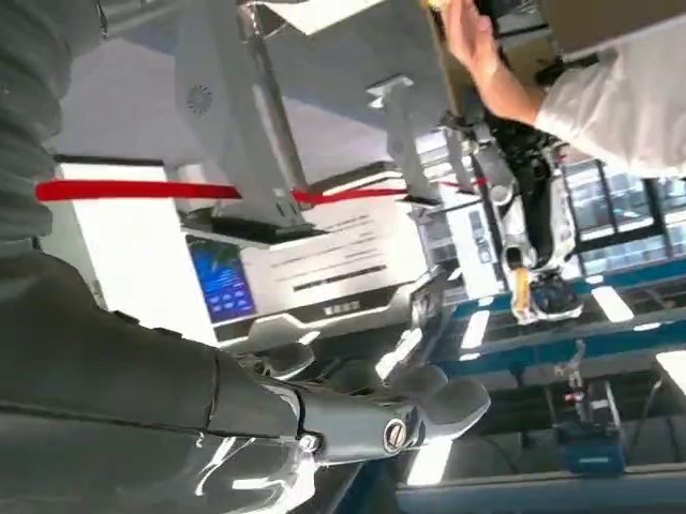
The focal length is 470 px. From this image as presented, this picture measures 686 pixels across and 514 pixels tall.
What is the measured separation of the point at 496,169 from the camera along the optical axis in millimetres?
1905

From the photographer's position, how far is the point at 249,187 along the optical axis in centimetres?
150.7

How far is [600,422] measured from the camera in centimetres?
202.5

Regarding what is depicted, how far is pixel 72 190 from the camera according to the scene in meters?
1.03
